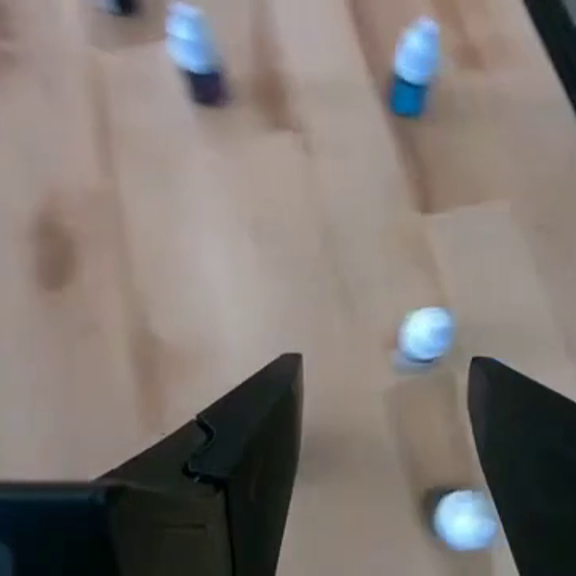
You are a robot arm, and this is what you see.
Question: Report fingertip-to-white cap near (416, 55) range. Report lengths in m. Roughly is fine. Tell me briefly.
Answer: Around 0.16 m to the white cap near (416, 55).

